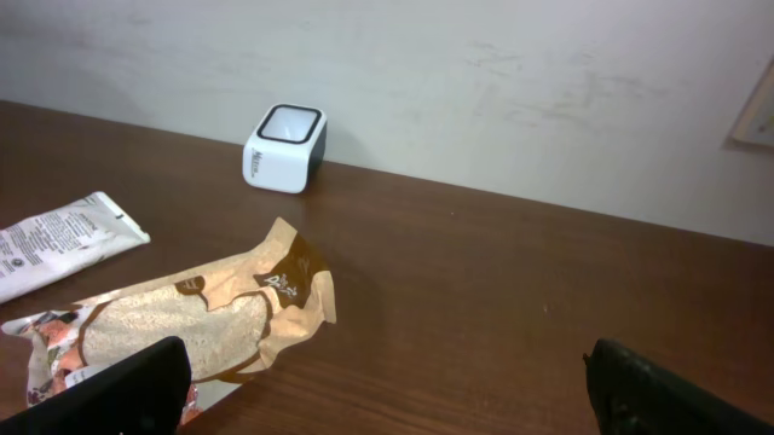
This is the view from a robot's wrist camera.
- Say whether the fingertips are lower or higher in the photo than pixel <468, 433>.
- higher
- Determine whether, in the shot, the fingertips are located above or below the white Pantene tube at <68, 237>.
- below
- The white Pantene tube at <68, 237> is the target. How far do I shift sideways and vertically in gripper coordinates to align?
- left 28.5 centimeters, then down 9.1 centimeters
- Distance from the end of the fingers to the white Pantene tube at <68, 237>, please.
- 38.0 centimeters
